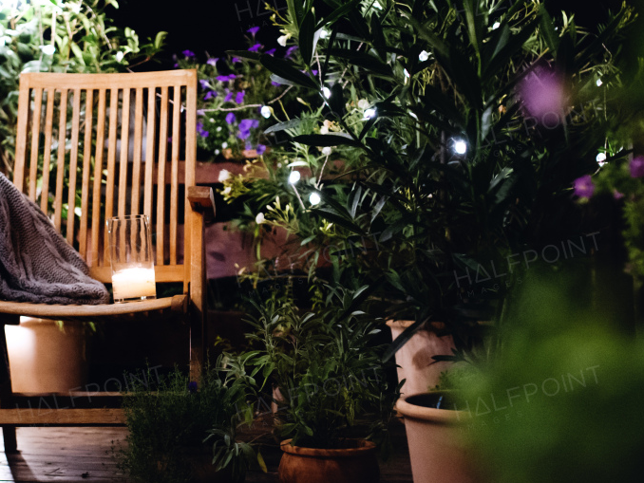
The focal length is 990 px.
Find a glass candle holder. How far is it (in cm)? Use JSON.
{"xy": [130, 259], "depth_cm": 257.5}
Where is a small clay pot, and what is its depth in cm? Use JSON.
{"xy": [330, 473], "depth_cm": 208.6}
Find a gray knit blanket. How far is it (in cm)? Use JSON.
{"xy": [6, 272], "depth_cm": 251.7}
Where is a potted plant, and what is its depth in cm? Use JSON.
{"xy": [431, 130], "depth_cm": 185.8}
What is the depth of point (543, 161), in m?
1.727
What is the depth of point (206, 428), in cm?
217.0
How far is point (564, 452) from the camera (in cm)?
88.5
